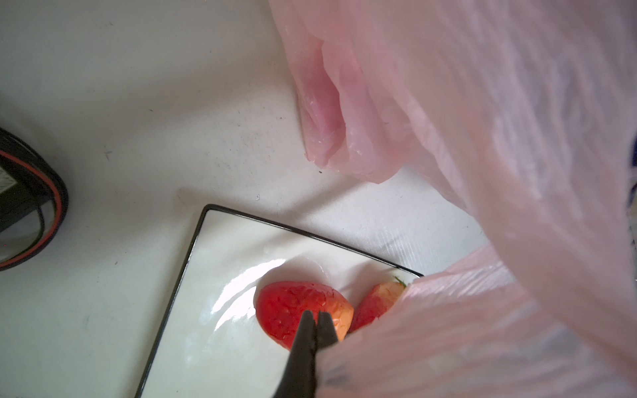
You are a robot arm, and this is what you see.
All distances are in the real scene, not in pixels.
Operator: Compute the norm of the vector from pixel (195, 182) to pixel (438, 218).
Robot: 10.0 inches or so.
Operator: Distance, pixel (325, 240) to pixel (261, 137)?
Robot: The distance is about 4.0 inches.
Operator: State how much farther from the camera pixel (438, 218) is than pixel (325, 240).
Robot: Pixel (438, 218) is 2.4 inches farther back.
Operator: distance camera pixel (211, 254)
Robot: Roughly 6.4 inches.
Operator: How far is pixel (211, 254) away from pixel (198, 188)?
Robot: My estimate is 2.0 inches.
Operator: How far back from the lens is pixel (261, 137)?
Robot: I'd say 7.5 inches.
